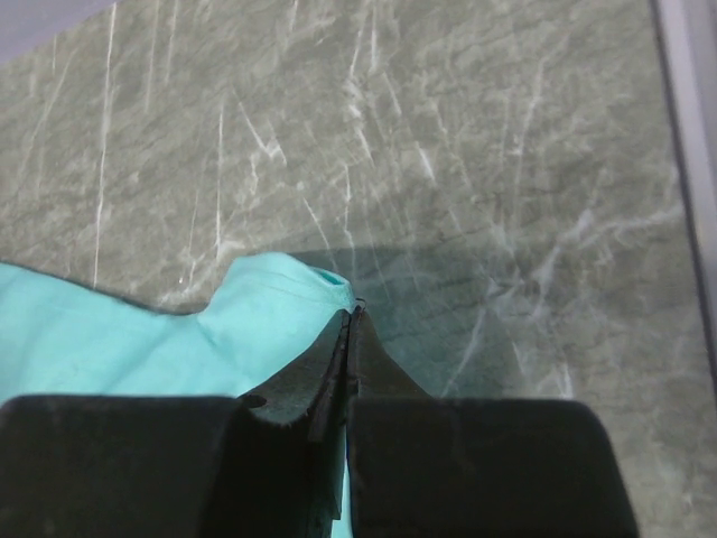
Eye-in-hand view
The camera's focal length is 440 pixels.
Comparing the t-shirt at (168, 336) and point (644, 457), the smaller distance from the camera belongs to point (644, 457).
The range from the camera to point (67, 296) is 34.8 cm.
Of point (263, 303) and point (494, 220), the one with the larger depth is point (263, 303).
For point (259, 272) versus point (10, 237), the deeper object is point (10, 237).
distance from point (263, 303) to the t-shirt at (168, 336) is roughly 8.6 cm
